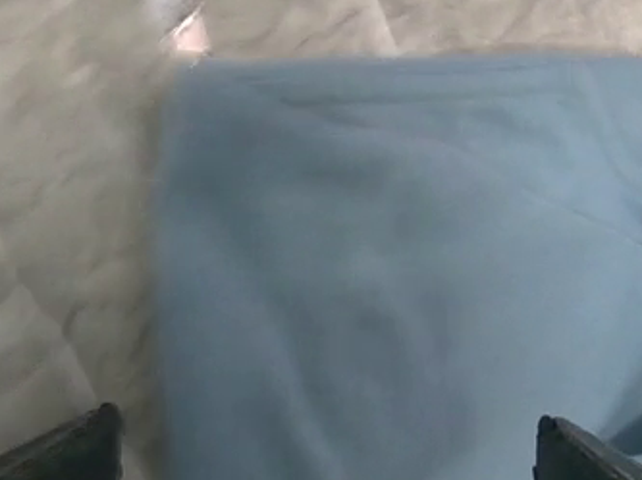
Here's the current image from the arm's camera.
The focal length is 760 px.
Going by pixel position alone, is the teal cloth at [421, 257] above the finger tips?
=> Yes.
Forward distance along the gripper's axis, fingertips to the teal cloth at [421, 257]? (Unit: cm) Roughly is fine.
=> About 5 centimetres.
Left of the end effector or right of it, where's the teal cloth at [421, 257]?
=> Right.
